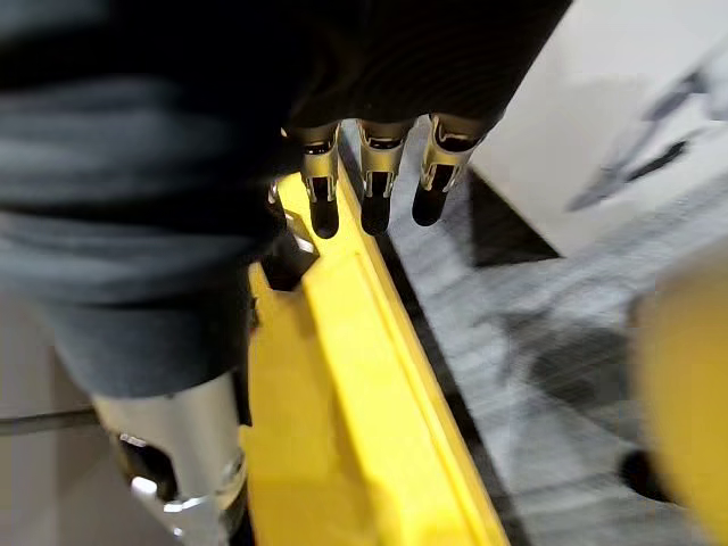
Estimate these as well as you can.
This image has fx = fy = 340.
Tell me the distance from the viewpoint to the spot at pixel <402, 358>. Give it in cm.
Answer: The spot at pixel <402, 358> sits about 49.1 cm away.
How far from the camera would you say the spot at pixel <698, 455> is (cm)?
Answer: Approximately 14.5 cm.
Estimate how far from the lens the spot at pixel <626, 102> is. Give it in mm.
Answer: Its depth is about 233 mm.
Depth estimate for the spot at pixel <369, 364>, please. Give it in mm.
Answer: Roughly 493 mm.
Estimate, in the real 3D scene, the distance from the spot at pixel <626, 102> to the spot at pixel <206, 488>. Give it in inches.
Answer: That's roughly 12.5 in.
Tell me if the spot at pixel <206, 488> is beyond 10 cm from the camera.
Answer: No.
